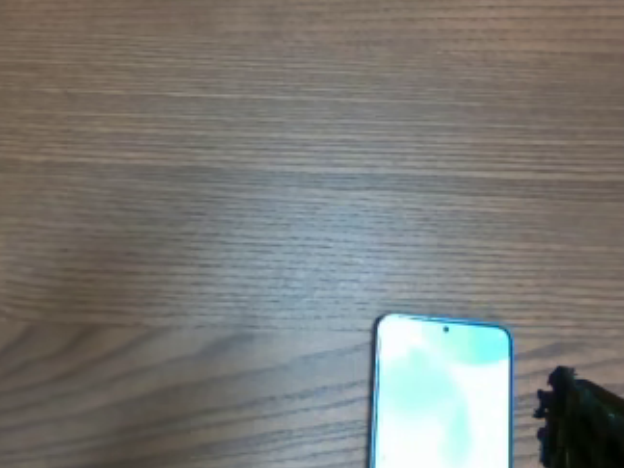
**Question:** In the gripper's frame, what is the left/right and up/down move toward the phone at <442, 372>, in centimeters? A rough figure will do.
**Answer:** right by 10 cm, down by 17 cm

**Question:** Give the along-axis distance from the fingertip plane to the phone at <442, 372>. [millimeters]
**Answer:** 187 mm

